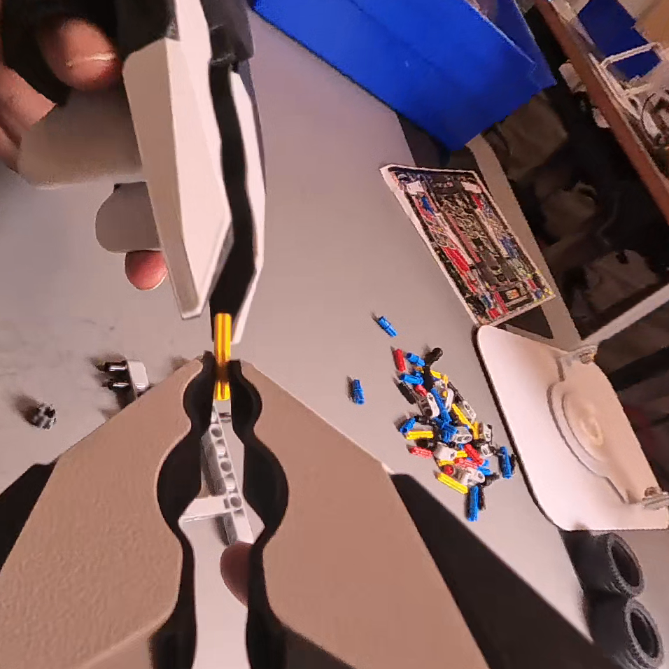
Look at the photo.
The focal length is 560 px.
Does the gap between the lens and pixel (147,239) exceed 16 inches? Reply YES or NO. NO
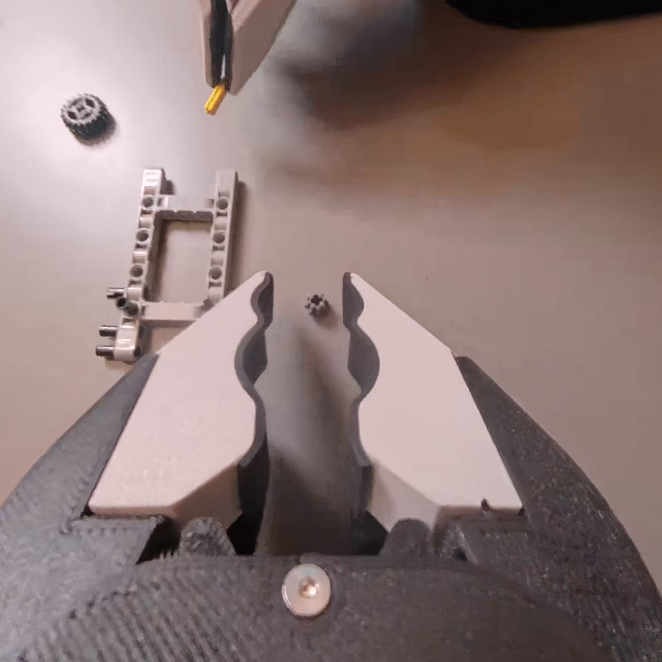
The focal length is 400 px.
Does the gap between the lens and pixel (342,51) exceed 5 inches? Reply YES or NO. YES
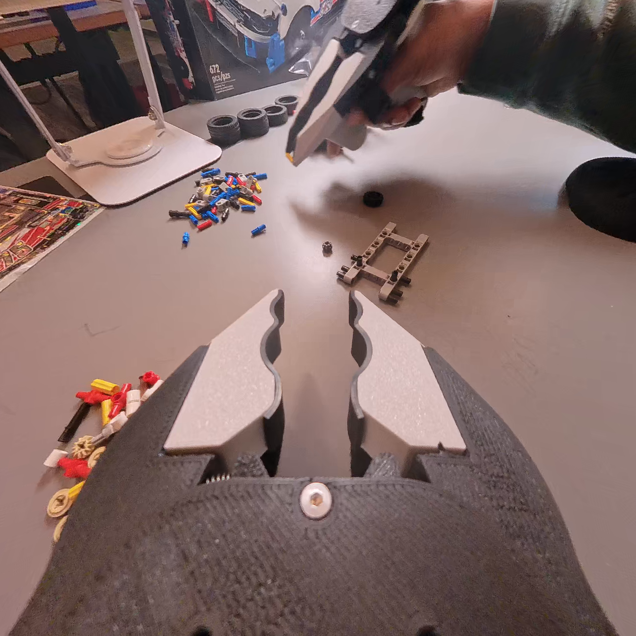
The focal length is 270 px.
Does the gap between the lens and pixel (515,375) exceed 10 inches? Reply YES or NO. NO
